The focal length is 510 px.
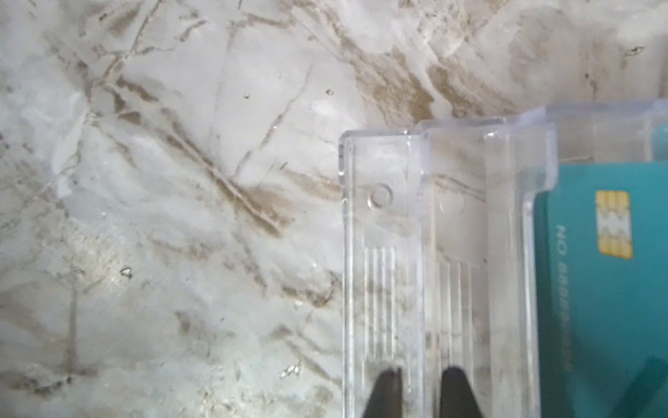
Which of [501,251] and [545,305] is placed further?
[501,251]

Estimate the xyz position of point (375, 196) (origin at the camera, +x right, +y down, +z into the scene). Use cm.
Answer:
(1.5, -0.5, 17.0)

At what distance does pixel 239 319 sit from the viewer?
0.184m

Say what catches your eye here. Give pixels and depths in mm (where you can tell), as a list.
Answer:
- credit cards (647,366): 82 mm
- clear stand (380,246)

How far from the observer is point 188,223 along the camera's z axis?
18.7cm

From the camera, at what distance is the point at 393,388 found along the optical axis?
3.70 inches

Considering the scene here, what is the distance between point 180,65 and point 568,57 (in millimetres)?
133

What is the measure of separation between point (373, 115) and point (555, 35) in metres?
0.065

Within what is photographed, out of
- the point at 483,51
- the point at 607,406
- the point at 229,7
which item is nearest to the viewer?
the point at 607,406

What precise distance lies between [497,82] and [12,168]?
0.173 m

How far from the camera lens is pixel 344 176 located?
17.2cm

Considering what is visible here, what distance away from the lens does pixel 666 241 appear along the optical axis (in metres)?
0.076

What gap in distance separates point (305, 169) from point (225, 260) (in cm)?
3.9

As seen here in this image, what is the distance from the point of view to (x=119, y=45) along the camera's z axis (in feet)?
0.624

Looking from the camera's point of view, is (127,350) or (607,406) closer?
(607,406)

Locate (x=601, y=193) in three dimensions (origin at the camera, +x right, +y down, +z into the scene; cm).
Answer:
(5.0, -0.2, 8.9)

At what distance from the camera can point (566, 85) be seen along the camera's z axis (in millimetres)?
151

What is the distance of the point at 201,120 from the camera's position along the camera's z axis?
184 mm
